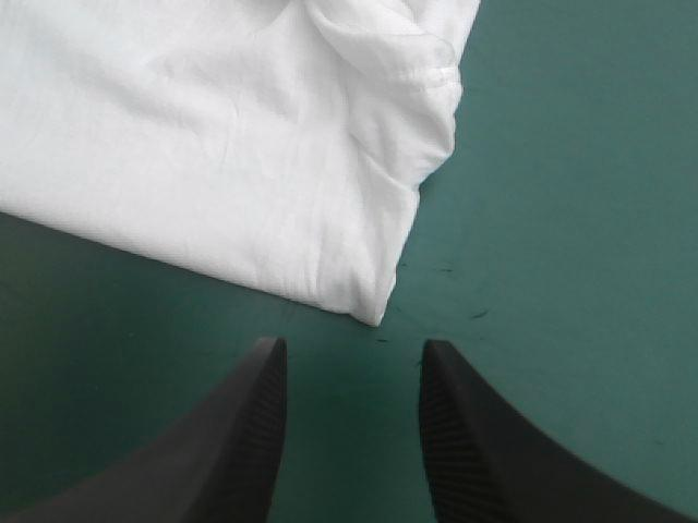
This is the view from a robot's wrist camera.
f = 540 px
In the tool frame, the white cloth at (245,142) is offset from the fingertips by 0.048 m to the left, 0.027 m up and 0.138 m forward.
The smooth teal-green table cover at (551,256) lies ahead of the gripper tips, along the gripper axis, by 0.115 m.
To reach the smooth teal-green table cover, the hand has to go right.
